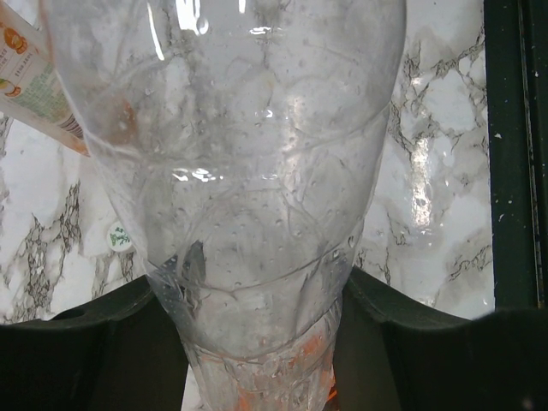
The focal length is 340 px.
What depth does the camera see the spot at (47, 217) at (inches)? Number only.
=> 13.0
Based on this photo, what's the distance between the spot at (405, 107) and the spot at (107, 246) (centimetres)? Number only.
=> 30.0
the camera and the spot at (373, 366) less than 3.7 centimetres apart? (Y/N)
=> N
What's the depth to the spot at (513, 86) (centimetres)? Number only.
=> 29.0
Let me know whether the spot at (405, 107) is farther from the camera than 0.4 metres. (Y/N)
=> N
